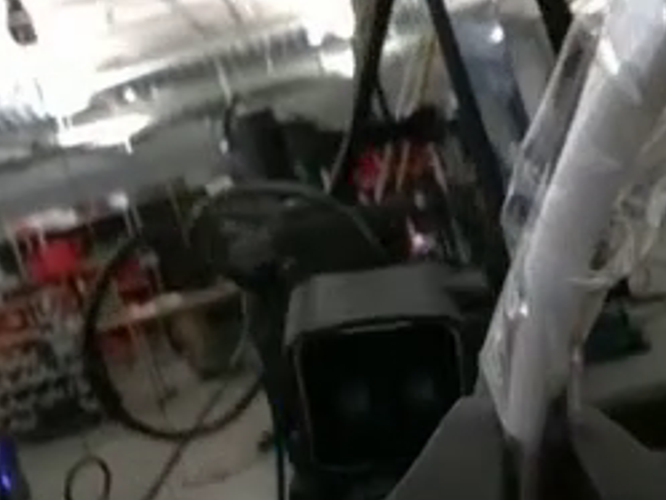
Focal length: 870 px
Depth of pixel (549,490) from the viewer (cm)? The estimated depth of pixel (549,490) from the camera is 9.0 cm.
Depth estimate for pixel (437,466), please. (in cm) Pixel (437,466) is at a depth of 8.4 cm.
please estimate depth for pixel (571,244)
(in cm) The camera sees pixel (571,244) at a depth of 8.7 cm.
